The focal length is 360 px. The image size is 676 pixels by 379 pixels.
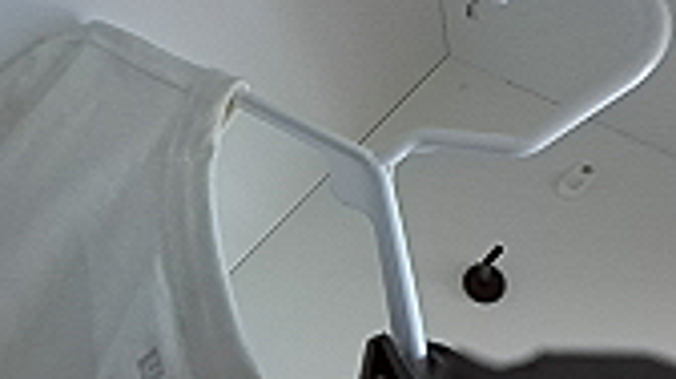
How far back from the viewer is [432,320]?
0.32 meters

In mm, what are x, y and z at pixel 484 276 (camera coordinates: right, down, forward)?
(136, 69, 323)

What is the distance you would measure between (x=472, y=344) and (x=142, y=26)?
35.5cm

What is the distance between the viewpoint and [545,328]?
299 millimetres

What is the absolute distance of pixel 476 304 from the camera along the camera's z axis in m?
0.32

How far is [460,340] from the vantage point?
1.012 feet

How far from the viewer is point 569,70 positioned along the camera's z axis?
363mm

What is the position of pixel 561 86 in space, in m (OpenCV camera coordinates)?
(0.239, -0.118, 0.376)

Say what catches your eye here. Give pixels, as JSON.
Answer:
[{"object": "thin white hanger", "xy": [380, 191]}]

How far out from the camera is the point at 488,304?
31.7 cm

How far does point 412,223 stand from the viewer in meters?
0.37

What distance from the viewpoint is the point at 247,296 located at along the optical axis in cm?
37.9

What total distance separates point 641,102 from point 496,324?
248 millimetres
